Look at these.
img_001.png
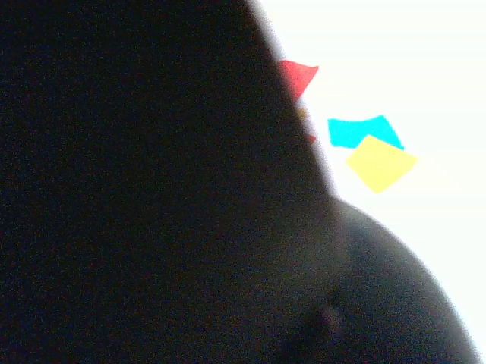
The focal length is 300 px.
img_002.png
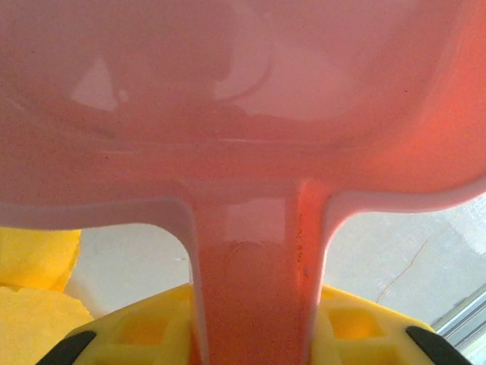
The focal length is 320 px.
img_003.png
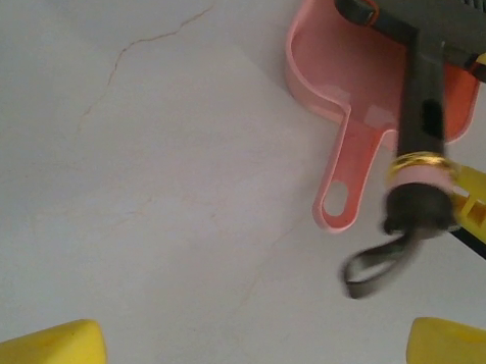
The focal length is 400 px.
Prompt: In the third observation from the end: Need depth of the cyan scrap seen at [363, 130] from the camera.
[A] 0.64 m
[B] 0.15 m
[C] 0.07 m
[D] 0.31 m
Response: D

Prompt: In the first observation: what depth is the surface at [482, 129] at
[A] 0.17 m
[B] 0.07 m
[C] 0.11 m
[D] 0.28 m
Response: D

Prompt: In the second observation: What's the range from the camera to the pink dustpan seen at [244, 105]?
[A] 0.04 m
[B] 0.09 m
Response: B

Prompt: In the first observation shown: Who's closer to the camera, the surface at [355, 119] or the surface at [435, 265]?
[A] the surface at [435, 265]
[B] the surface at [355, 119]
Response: A

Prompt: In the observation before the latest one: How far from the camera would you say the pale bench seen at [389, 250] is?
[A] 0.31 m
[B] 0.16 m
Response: B

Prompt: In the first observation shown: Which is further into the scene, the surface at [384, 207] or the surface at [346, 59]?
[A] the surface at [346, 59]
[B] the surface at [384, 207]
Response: A

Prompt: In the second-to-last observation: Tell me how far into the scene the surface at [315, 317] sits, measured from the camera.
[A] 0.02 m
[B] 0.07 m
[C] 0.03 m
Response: B

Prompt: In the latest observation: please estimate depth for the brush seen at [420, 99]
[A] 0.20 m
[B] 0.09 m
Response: A

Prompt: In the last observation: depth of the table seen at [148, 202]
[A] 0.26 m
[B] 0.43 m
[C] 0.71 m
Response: A

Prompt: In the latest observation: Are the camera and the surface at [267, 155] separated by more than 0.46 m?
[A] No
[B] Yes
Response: A

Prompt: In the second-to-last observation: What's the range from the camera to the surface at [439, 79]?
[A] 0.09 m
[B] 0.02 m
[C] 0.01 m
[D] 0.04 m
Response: A

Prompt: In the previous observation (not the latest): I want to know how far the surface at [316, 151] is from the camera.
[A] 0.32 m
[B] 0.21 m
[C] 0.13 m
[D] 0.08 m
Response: D

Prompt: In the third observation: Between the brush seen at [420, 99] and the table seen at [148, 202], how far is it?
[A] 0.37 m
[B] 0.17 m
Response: B

